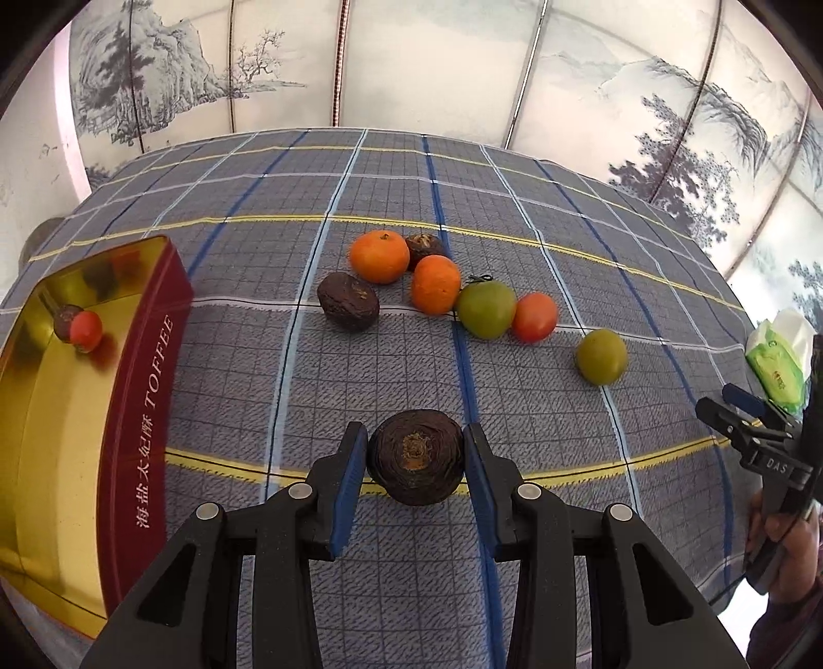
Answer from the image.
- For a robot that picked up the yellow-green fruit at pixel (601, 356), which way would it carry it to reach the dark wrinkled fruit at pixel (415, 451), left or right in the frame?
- Left
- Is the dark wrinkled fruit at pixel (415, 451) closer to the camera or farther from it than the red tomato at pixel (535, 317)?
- Closer
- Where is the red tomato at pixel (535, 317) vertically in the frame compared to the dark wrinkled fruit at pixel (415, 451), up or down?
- Up
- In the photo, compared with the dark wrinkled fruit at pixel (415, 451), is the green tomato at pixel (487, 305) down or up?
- Up
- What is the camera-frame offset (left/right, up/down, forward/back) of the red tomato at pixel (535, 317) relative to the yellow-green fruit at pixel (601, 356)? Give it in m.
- Left 0.042 meters, up 0.024 meters and forward 0.012 meters
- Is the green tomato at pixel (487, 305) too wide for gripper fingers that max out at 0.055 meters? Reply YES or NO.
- NO
